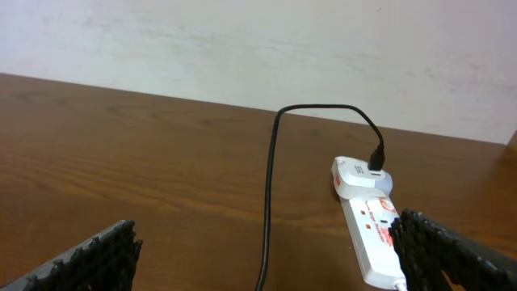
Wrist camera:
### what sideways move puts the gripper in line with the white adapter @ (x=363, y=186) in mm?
right: 133

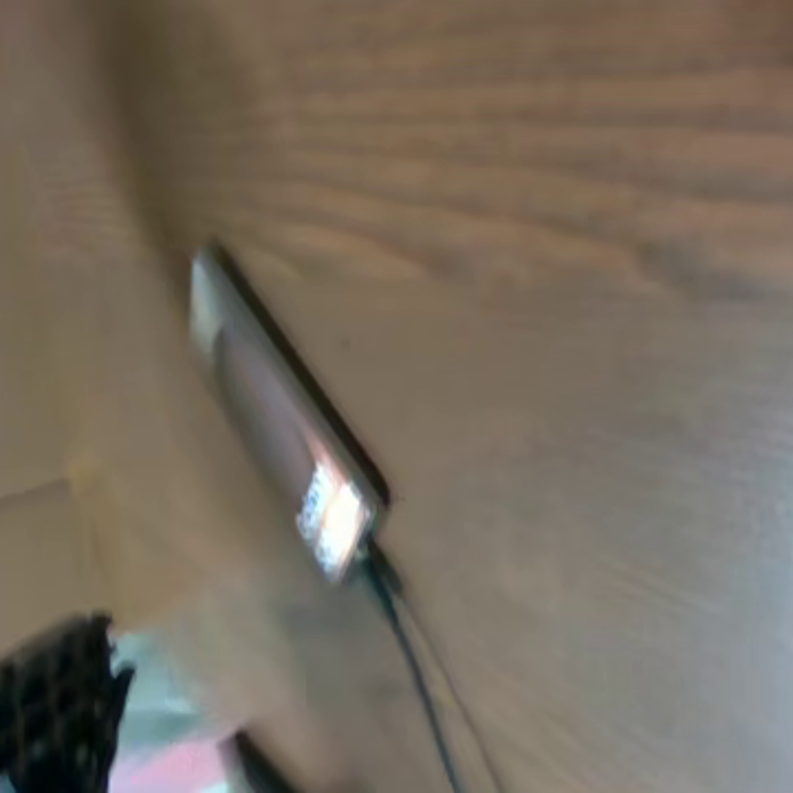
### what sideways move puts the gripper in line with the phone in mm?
left: 62

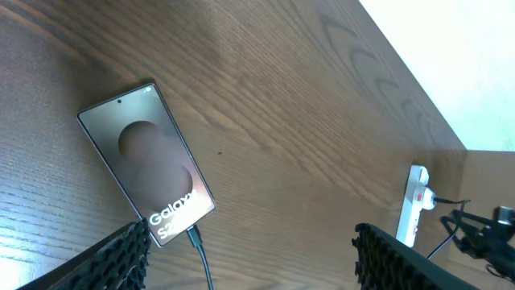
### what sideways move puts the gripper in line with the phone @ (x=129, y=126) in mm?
left: 128

